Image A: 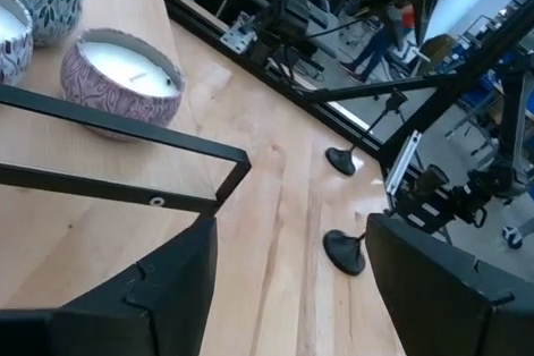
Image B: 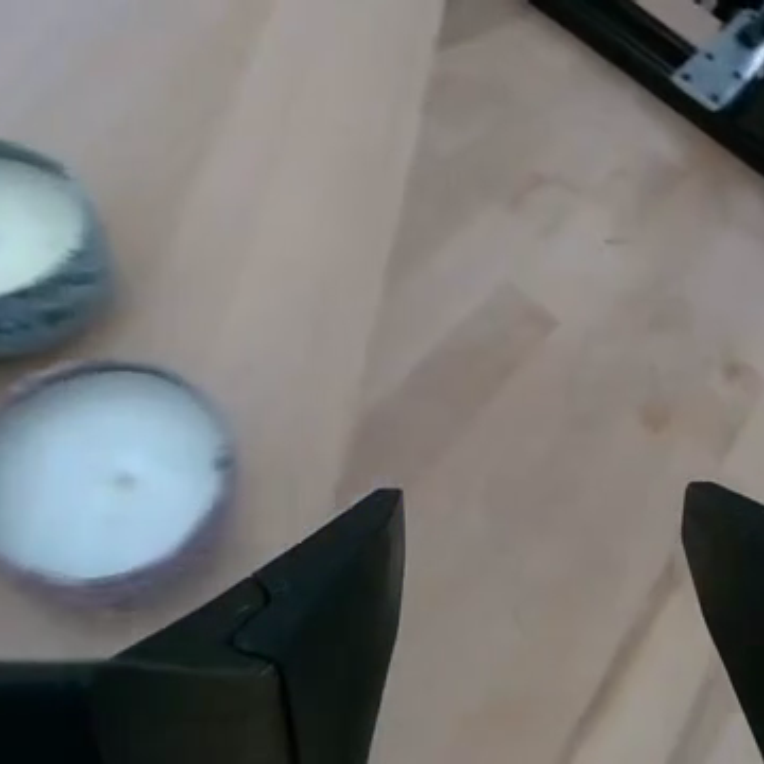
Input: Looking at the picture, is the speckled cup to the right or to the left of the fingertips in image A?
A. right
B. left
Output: B
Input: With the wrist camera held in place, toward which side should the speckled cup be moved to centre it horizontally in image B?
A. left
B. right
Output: B
